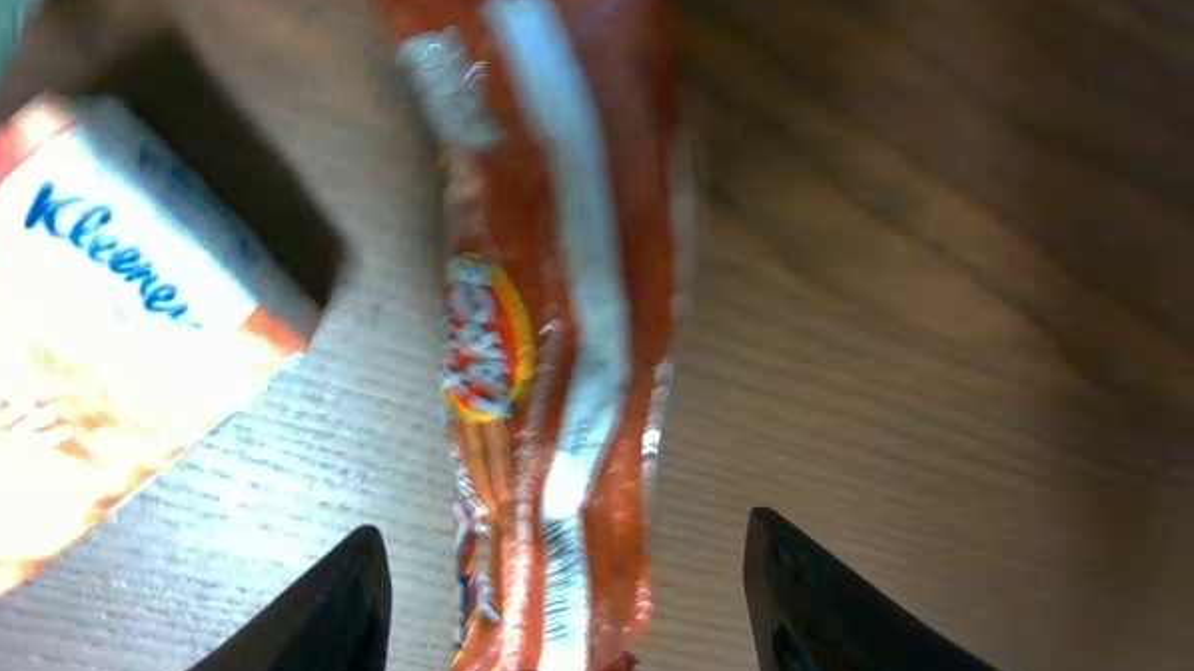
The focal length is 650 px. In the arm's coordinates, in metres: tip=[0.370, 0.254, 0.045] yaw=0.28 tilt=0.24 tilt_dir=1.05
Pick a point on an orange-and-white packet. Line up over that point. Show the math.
Orange-and-white packet: at (112, 316)
Going straight down, the gripper lands at: (507, 429)
Error right in the image ≈ -0.064 m
Error up in the image ≈ 0.035 m
Image right, in the arm's axes = (cos(yaw), sin(yaw)) = (cos(0.28), sin(0.28)) = (0.961, 0.276)
Image up, in the arm's axes = (-sin(yaw), cos(yaw)) = (-0.276, 0.961)
Move = error right × image right + error up × image up = -0.064 × (0.961, 0.276) + 0.035 × (-0.276, 0.961) = (-0.071, 0.016) m
Goal = tip + move = (0.370, 0.254) + (-0.071, 0.016) = (0.299, 0.270) m
Distance to move = √((-0.071)² + 0.016²) = 0.073 m
Already lined up (within 0.02 m)? 0.073 ≥ 0.02, so no
